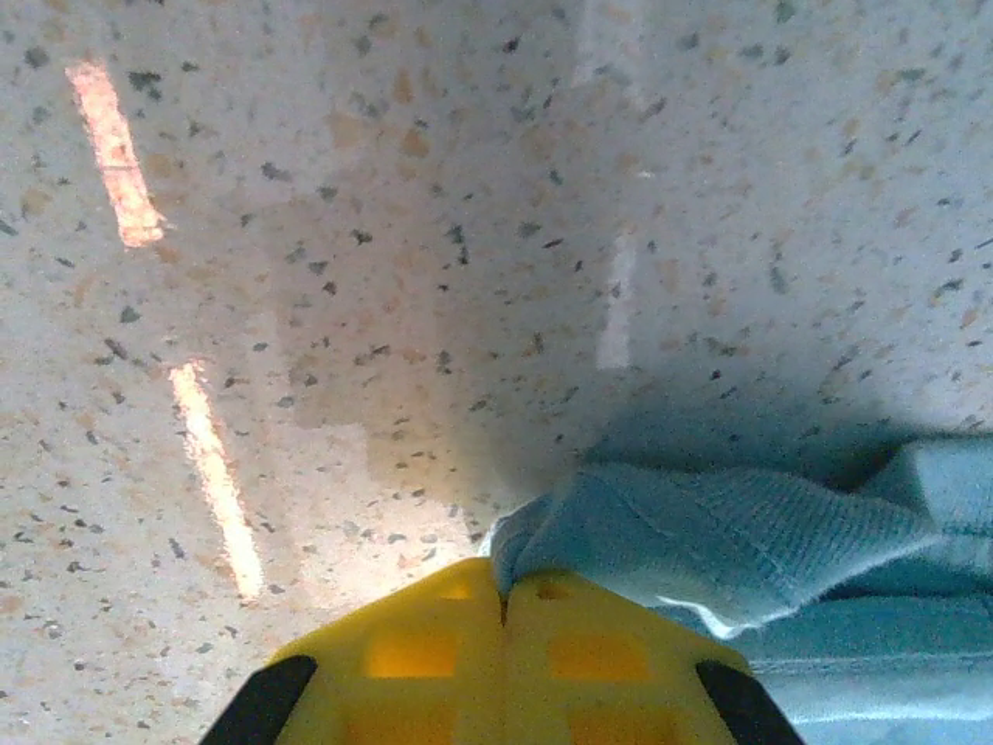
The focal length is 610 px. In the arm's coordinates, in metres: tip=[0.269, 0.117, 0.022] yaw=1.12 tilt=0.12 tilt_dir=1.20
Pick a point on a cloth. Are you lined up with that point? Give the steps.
Cloth: pixel (733, 551)
Going straight down, the gripper lands at: (496, 533)
Gap right in the picture ≈ 0.034 m
Gap up in the picture ≈ 0.009 m (measured parallel to the ground, though from here the point appears below the landing spot)
Picture right, in the arm's axes = (cos(yaw), sin(yaw)) = (cos(1.12), sin(1.12)) = (0.436, 0.900)
Picture up, in the arm's axes = (-sin(yaw), cos(yaw)) = (-0.900, 0.436)
Move = gap right * picture right + gap up * picture up = 0.034 * (0.436, 0.900) + 0.009 * (-0.900, 0.436) = (0.007, 0.035) m
Goal = tip + move = (0.269, 0.117) + (0.007, 0.035) = (0.276, 0.152) m
Length of the move = sqrt(0.007^2 + 0.035^2) = 0.036 m
Lined up (within 0.02 m)? 0.036 >= 0.02, so no
